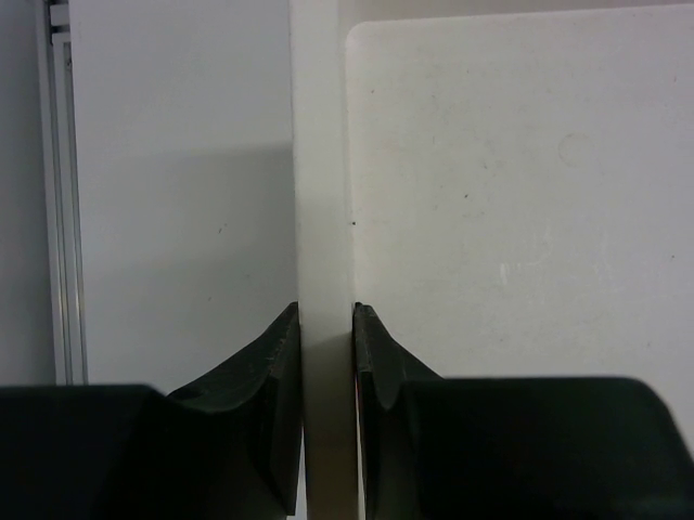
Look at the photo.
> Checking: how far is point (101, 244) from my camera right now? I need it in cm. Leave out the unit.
40.9
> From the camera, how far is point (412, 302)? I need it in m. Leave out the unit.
0.154
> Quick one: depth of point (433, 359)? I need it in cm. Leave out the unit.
15.4
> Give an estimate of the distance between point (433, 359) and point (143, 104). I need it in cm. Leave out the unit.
39.5
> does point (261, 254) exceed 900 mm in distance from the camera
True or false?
false
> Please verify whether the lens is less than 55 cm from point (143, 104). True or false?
true
